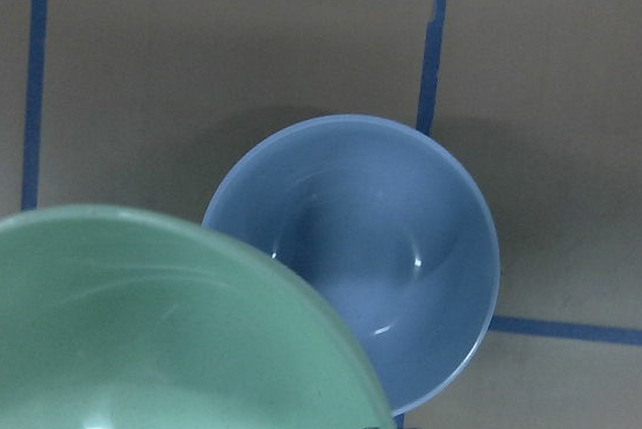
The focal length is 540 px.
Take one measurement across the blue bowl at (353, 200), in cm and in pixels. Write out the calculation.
Physical size ≈ 14.3 cm
Edges: (273, 135), (480, 342)
Size in pixels = √((480 - 273)² + (342 - 135)²) = 293 px
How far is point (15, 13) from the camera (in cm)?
32.5
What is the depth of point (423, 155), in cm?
26.9
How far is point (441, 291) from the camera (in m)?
0.307
